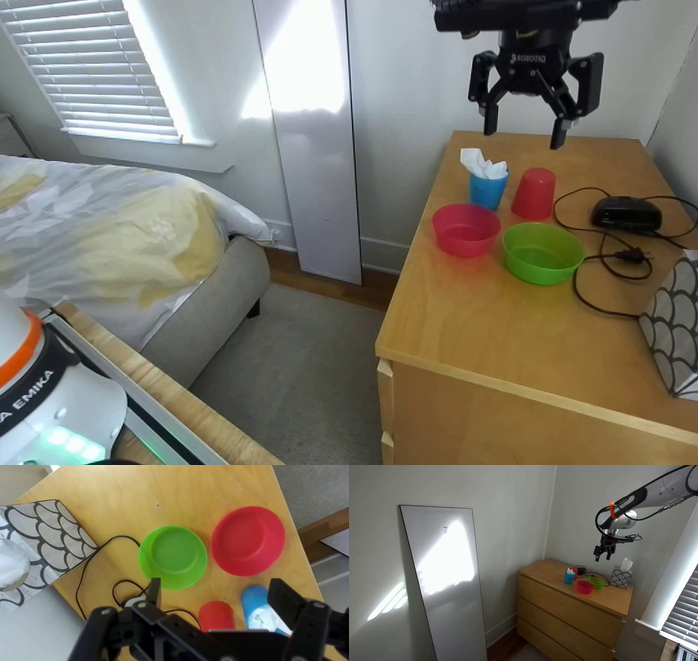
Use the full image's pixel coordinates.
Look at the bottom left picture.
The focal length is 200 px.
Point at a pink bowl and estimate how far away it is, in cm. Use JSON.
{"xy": [247, 541], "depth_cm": 37.0}
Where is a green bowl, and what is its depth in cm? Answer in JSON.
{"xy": [173, 557], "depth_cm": 39.0}
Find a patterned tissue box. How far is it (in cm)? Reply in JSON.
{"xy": [49, 535], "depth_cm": 29.8}
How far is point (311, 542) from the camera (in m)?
1.139
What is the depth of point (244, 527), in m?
0.361
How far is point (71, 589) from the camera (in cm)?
43.4
